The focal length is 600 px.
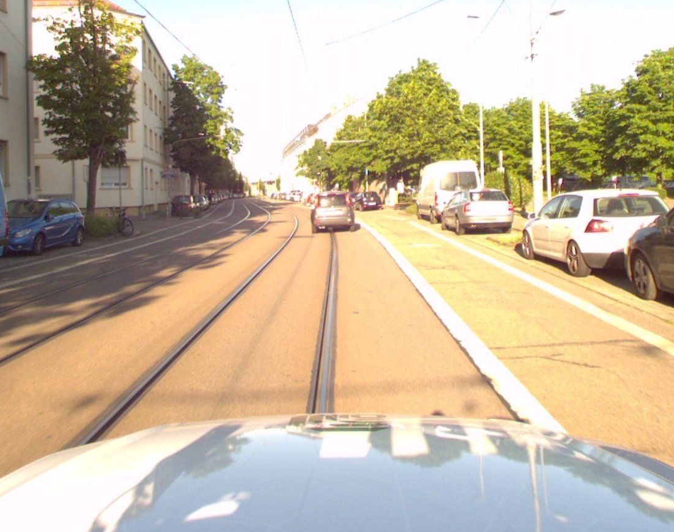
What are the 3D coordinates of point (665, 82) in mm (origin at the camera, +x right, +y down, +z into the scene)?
(24562, -13672, 43723)

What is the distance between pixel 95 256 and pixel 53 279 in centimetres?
466

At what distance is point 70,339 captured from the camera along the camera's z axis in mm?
6576

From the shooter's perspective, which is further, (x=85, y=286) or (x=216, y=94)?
(x=216, y=94)

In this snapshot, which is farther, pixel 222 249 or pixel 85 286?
pixel 222 249

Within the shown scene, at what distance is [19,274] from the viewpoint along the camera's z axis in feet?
41.7

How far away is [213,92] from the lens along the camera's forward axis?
53.4 m

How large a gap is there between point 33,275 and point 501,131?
63.4 metres

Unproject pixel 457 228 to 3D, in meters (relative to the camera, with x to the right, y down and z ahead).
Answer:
(3.86, -1.24, 19.43)

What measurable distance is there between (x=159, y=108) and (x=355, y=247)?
139 feet

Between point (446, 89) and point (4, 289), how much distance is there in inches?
1548

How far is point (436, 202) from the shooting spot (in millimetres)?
24531

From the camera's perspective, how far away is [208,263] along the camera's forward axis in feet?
42.7

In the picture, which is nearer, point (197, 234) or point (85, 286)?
point (85, 286)

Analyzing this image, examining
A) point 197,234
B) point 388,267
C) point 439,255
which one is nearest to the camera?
point 388,267

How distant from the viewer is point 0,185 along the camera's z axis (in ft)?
41.4

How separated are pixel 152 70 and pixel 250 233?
31183mm

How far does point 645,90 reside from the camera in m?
44.9

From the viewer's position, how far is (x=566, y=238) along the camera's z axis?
10.6 m

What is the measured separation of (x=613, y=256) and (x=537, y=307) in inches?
108

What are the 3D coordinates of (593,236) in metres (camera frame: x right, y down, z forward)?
(4.16, -0.51, 9.78)

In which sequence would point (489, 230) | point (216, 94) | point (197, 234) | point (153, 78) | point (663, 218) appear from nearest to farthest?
point (663, 218) < point (489, 230) < point (197, 234) < point (153, 78) < point (216, 94)

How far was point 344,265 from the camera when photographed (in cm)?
1232
